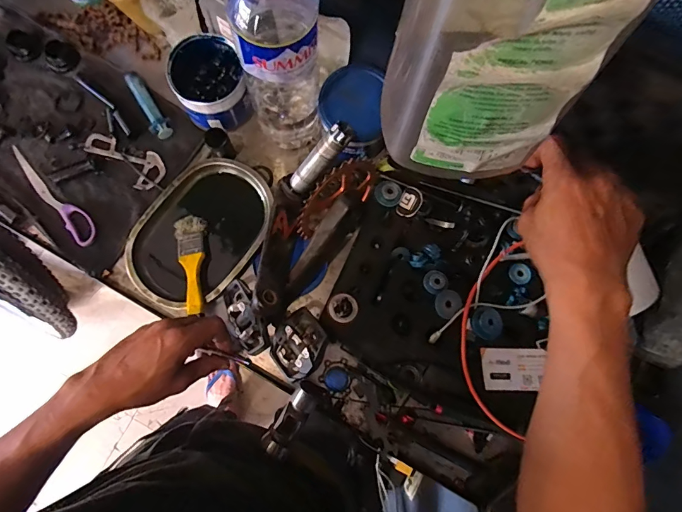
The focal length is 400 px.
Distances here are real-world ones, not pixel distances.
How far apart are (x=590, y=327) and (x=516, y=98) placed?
0.890 feet

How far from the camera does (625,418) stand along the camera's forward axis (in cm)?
30.3

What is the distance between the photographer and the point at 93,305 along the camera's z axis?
1.367 m

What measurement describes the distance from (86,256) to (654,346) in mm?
741

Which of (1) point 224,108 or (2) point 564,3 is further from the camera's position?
(1) point 224,108

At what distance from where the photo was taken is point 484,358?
0.502 meters

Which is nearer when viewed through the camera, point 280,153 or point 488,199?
point 488,199

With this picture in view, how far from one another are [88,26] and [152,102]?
161mm

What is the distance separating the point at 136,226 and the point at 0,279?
0.577 metres

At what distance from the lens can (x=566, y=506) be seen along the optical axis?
30.0 cm

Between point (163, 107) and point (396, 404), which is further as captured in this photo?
point (163, 107)

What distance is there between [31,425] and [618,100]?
614mm

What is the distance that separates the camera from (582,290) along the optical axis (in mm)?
323

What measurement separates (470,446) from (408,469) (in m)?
0.604

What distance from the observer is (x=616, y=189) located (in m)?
0.345

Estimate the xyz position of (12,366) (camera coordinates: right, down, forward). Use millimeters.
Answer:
(-1187, 401, 1362)

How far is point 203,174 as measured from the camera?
0.571m

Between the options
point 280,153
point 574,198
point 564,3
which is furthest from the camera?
point 280,153

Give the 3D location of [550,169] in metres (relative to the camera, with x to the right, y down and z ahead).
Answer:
(0.183, -0.076, 0.359)

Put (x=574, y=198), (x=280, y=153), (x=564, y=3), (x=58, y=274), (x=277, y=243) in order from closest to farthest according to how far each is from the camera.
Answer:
(x=564, y=3)
(x=574, y=198)
(x=277, y=243)
(x=280, y=153)
(x=58, y=274)

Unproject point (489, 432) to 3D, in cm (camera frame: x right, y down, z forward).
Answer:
(19.6, 23.4, 53.9)

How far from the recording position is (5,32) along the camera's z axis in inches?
23.13

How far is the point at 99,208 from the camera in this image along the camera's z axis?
558mm
